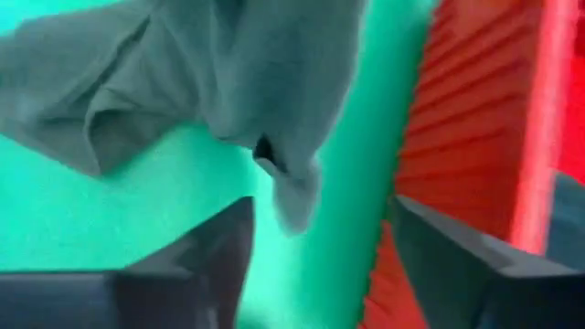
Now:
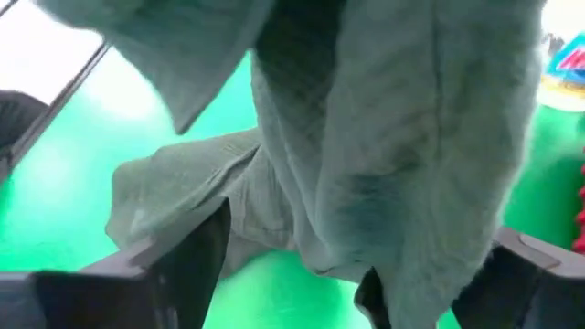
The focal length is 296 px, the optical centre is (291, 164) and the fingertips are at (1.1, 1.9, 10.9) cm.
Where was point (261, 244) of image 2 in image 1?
[169, 116]
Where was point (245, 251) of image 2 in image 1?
[156, 124]
